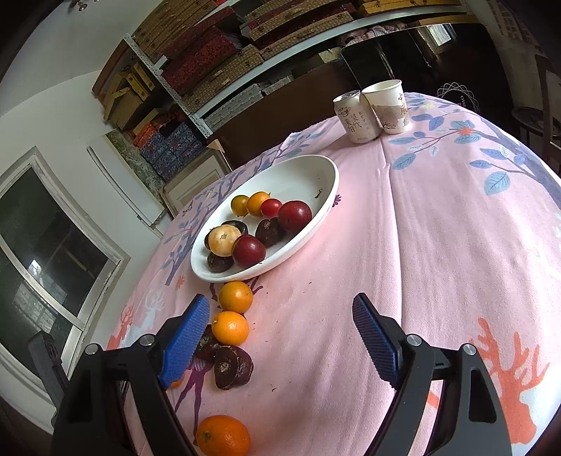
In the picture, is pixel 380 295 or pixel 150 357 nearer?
pixel 150 357

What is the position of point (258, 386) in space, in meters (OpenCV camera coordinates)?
(-0.020, 0.127, 0.155)

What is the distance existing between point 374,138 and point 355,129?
39 millimetres

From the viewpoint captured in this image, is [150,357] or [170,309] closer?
[150,357]

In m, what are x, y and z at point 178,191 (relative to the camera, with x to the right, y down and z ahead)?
(-0.726, -0.336, 1.377)

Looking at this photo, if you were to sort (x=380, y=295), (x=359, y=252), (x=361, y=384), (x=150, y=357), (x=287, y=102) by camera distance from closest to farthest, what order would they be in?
(x=150, y=357) < (x=361, y=384) < (x=380, y=295) < (x=359, y=252) < (x=287, y=102)

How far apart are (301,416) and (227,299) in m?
0.135

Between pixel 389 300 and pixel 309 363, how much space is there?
7.9 centimetres

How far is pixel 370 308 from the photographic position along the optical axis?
9.3 centimetres

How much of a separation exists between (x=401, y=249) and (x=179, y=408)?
0.949ft

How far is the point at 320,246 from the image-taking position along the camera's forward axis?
23.2cm

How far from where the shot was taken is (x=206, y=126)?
1153mm

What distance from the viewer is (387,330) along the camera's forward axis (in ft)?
0.251

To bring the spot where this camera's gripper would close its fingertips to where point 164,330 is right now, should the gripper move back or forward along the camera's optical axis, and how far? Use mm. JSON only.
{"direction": "back", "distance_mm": 51}

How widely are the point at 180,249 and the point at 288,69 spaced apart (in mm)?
1135

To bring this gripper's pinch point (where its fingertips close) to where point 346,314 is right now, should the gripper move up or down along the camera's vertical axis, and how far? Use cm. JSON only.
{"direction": "down", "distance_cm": 2.4}

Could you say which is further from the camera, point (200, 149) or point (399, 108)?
point (200, 149)

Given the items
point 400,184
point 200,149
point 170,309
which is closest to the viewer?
point 400,184

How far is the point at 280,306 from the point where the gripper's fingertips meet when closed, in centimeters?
8.5

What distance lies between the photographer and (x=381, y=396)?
9.9cm

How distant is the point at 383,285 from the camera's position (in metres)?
0.158

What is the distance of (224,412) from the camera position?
0.148 meters

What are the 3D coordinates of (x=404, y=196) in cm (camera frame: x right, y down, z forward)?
(13.2, -4.6, 20.3)

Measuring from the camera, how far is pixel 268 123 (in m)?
1.061

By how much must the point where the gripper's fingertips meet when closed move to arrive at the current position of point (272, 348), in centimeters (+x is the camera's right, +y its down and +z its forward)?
(-1.0, 6.2, 4.9)

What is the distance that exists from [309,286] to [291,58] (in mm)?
1247

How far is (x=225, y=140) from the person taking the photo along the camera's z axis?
1162 millimetres
